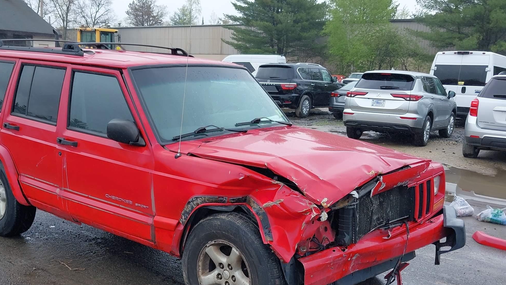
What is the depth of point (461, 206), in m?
7.148
